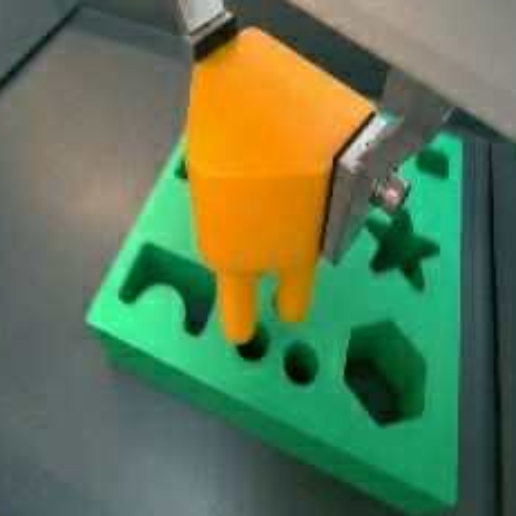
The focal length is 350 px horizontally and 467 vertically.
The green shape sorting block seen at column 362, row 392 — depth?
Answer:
In camera coordinates, the green shape sorting block seen at column 362, row 392 has a depth of 255 mm.
